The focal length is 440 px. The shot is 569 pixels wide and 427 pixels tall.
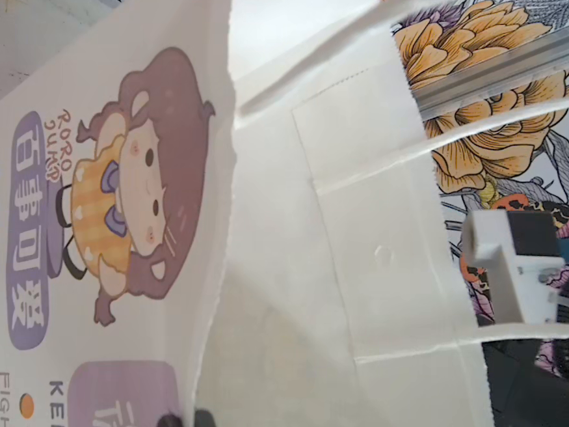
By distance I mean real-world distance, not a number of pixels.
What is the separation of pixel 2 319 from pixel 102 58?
10.8 cm

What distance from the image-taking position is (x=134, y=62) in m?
0.121

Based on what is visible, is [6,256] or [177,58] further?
[6,256]

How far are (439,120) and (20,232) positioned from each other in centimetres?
74.7

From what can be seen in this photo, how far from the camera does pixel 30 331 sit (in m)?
0.146

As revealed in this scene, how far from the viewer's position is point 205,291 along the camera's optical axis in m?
0.097

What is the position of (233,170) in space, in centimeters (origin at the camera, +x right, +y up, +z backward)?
(-1.2, 0.9, -9.5)

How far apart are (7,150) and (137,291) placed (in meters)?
0.104

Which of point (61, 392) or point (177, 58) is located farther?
point (61, 392)

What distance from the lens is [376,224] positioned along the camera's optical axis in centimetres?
23.6

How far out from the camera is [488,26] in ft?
2.179

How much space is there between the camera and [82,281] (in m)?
0.128

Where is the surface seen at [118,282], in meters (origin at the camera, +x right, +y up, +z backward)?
(-0.047, -0.018, -0.117)

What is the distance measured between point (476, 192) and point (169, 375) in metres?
0.726

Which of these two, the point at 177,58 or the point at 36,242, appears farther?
the point at 36,242

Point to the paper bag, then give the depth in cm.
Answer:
(321, 220), 23.9 cm

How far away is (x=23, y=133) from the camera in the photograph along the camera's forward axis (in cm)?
15.9

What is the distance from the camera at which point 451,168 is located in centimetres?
77.7
